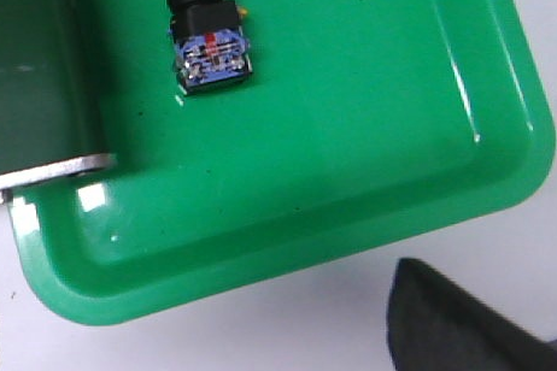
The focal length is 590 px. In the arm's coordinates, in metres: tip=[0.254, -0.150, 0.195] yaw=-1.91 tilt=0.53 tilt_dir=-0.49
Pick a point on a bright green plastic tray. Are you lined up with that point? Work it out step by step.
Bright green plastic tray: at (391, 116)
Where the gripper would land: (176, 272)
Gap right in the picture ~ 0.118 m
Gap up in the picture ~ 0.078 m
Picture right, in the arm's axes = (cos(yaw), sin(yaw)) = (cos(-1.91), sin(-1.91)) = (-0.333, -0.943)
Picture up, in the arm's axes = (-sin(yaw), cos(yaw)) = (0.943, -0.333)
Move = gap right * picture right + gap up * picture up = 0.118 * (-0.333, -0.943) + 0.078 * (0.943, -0.333) = (0.034, -0.137) m
New position = tip + move = (0.254, -0.150) + (0.034, -0.137) = (0.288, -0.287) m
Length of the move = sqrt(0.034**2 + (-0.137)**2) = 0.141 m
Lined up (within 0.02 m)? 0.141 >= 0.02, so no
